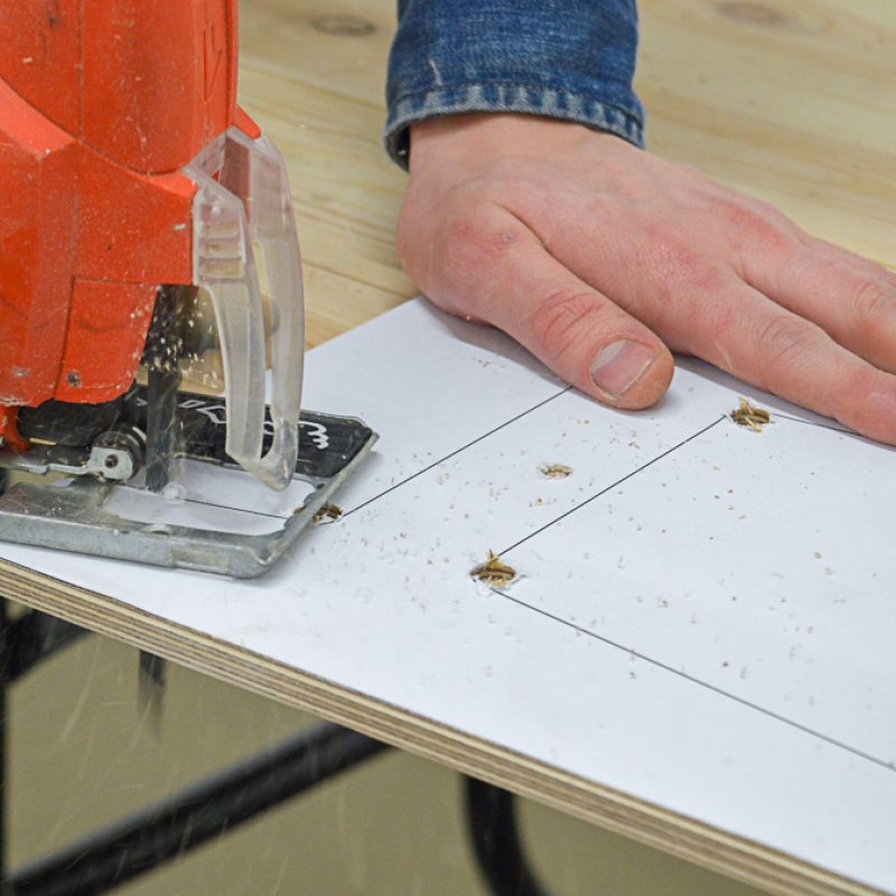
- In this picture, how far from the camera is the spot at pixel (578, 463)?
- About 76.4 cm.
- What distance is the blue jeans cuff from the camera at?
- About 92.0 cm.
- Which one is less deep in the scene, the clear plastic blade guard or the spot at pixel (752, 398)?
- The clear plastic blade guard.
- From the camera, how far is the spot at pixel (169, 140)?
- About 63.5 cm.
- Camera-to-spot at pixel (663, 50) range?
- About 115.6 cm.
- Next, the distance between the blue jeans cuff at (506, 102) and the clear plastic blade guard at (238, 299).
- About 29.5 cm.
